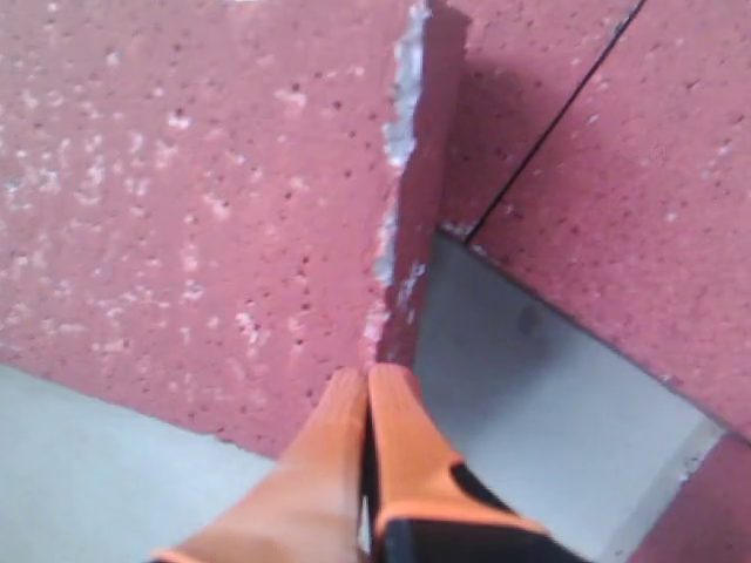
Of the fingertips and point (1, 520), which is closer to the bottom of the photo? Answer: Point (1, 520) is nearer the bottom of the photo than the fingertips.
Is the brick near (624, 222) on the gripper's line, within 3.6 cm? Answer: no
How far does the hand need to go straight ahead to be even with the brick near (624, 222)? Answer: About 5.2 cm, forward only.
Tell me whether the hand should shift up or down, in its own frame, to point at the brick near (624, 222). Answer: Move up.
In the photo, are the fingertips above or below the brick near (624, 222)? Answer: In the photo, the fingertips are below the brick near (624, 222).
